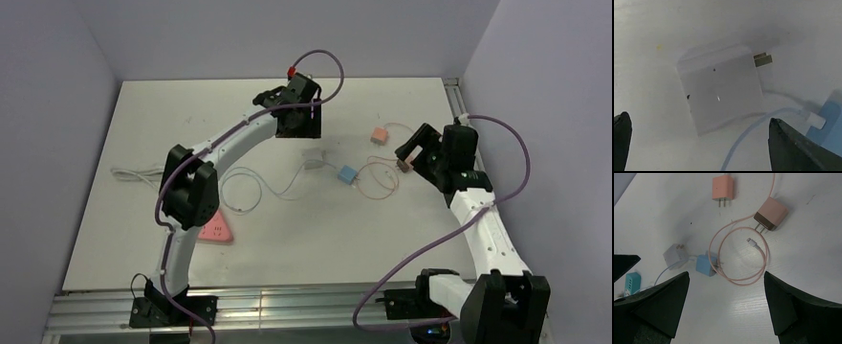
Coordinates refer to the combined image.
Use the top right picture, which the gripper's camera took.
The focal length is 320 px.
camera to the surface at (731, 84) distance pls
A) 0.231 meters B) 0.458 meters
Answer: A
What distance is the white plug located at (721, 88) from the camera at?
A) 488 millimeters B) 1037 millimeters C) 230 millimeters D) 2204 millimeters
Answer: C
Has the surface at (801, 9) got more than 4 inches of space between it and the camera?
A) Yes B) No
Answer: A
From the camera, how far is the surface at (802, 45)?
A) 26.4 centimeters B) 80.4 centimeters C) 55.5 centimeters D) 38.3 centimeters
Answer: A
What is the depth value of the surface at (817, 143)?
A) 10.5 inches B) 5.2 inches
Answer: A
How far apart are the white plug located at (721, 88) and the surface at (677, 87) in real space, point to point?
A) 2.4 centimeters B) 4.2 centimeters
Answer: B
